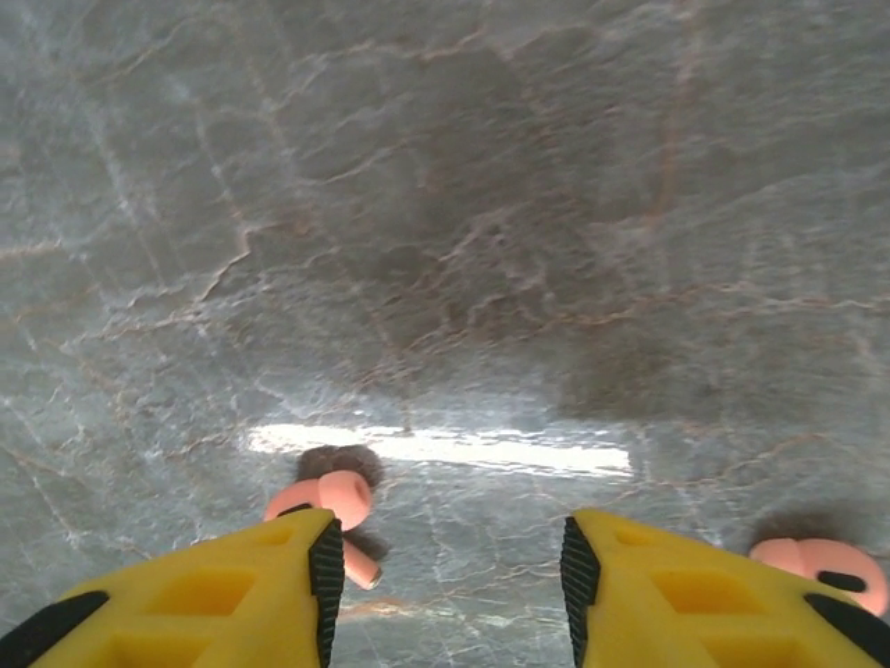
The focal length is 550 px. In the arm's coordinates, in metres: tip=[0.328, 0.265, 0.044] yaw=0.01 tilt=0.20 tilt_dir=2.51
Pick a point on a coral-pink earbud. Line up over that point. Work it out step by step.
Coral-pink earbud: at (341, 493)
Spot straight below the gripper: (471, 452)
Offset right in the picture ≈ -0.026 m
Offset up in the picture ≈ -0.007 m
Picture right, in the arm's axes = (cos(yaw), sin(yaw)) = (cos(0.01), sin(0.01)) = (1.000, 0.010)
Picture up, in the arm's axes = (-sin(yaw), cos(yaw)) = (-0.010, 1.000)
Move = offset right · picture right + offset up · picture up = -0.026 · (1.000, 0.010) + (-0.007) · (-0.010, 1.000) = (-0.026, -0.007) m
Goal = tip + move = (0.328, 0.265) + (-0.026, -0.007) = (0.302, 0.258) m
Length of the move = √((-0.026)² + (-0.007)²) = 0.027 m
Lined up to begin with (within 0.02 m)? 0.027 ≥ 0.02, so no
